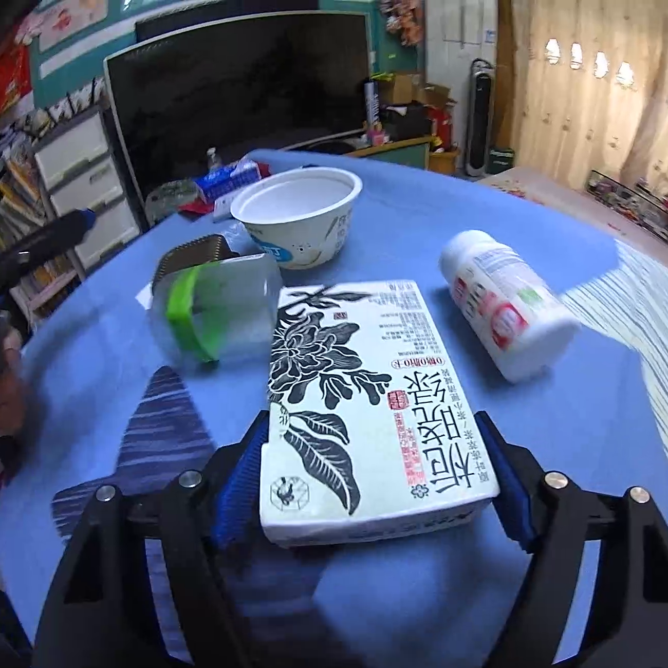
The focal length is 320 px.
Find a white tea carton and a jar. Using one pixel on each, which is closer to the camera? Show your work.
White tea carton: at (365, 401), depth ≈ 10.8 cm
Jar: at (221, 314), depth ≈ 15.3 cm
Depths: 10.8 < 15.3
Answer: white tea carton
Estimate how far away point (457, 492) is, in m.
0.083
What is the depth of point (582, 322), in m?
0.184
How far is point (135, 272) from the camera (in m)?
0.253
